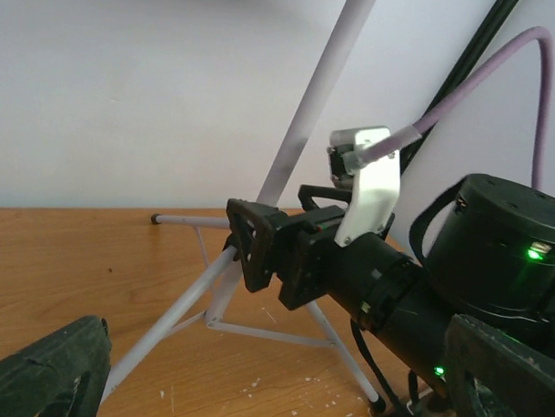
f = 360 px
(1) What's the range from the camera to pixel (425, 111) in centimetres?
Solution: 91.6
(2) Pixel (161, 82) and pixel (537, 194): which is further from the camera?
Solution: pixel (161, 82)
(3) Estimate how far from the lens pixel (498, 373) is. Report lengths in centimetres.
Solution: 7.2
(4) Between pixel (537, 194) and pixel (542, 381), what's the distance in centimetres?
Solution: 16.7
